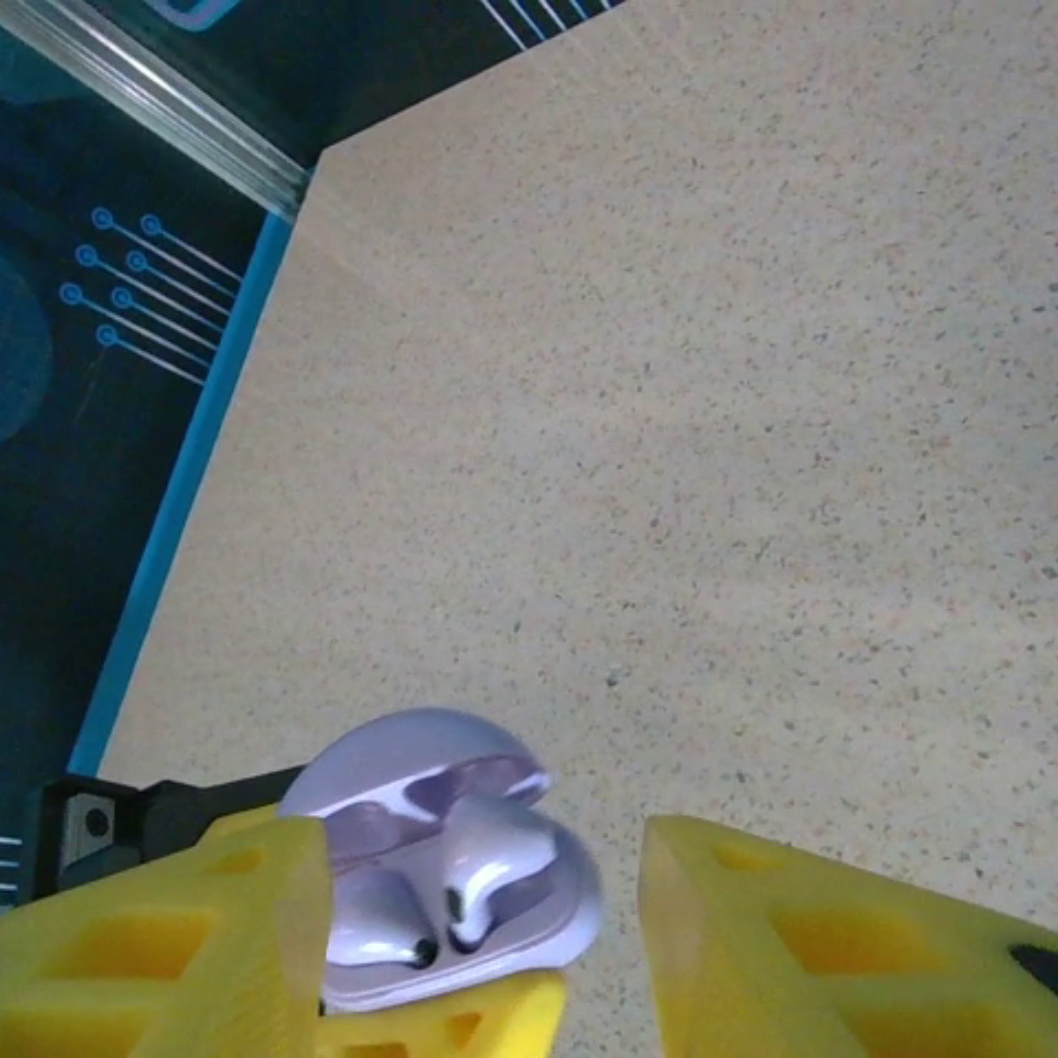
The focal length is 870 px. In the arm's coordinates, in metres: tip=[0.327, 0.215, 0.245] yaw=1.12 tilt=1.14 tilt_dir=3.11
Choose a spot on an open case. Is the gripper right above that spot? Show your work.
Open case: pixel (448, 871)
Spot straight below the gripper: (1029, 958)
Error right in the image ≈ -0.029 m
Error up in the image ≈ 0.004 m
Image right, in the arm's axes = (cos(yaw), sin(yaw)) = (cos(1.12), sin(1.12)) = (0.436, 0.900)
Image up, in the arm's axes = (-sin(yaw), cos(yaw)) = (-0.900, 0.436)
Move = error right * image right + error up * image up = -0.029 * (0.436, 0.900) + 0.004 * (-0.900, 0.436) = (-0.016, -0.024) m
New position = tip + move = (0.327, 0.215) + (-0.016, -0.024) = (0.311, 0.191) m
Distance to move = sqrt((-0.016)^2 + (-0.024)^2) = 0.029 m
Lined up (within 0.02 m)? 0.029 >= 0.02, so no
